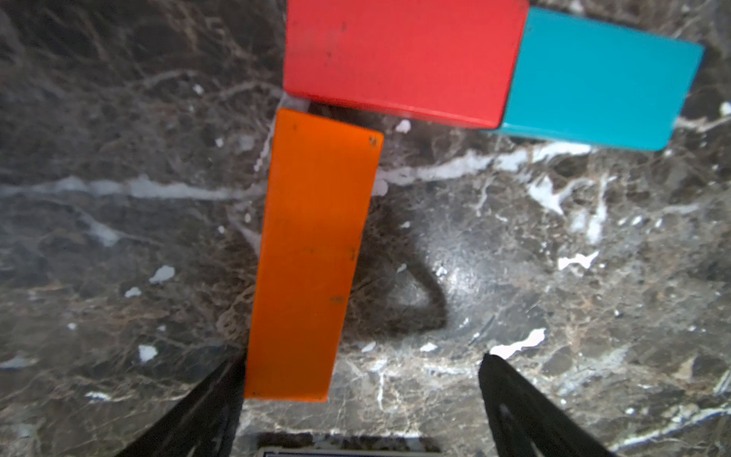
Give me the in-plane correction for aiming the gripper at the teal block near (602, 80). I need it in centimeters.
7.0 cm right, 8.9 cm up.
sideways offset the orange block near (326, 154) vs gripper
I need it in centimeters.
0.9 cm left.
In 3D, how far are the fingertips from the red block near (420, 59) (centimeters)?
9.5 cm.
My hand camera: how far up or down to the orange block near (326, 154) from my aim (centimeters)?
7.2 cm up.
